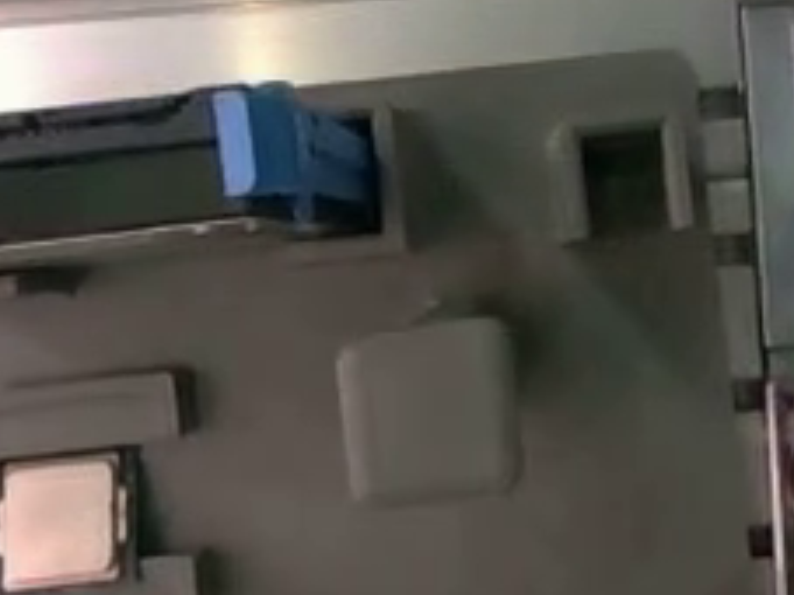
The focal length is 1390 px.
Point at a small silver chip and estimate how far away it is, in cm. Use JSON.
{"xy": [64, 505], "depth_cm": 35.7}
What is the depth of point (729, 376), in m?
0.375
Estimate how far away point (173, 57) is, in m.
0.379
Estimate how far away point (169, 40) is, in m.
0.379
